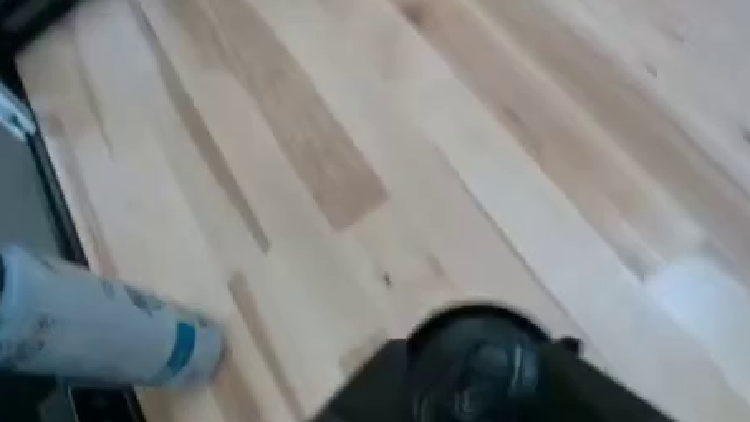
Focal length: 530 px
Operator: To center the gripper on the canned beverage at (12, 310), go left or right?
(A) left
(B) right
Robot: (A) left
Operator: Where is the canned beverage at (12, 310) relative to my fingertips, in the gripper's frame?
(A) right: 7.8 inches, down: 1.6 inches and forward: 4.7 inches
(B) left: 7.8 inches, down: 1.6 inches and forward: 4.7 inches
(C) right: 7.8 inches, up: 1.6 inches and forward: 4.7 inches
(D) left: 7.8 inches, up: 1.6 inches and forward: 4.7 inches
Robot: (B) left: 7.8 inches, down: 1.6 inches and forward: 4.7 inches
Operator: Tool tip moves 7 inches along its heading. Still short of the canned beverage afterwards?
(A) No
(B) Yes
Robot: (A) No
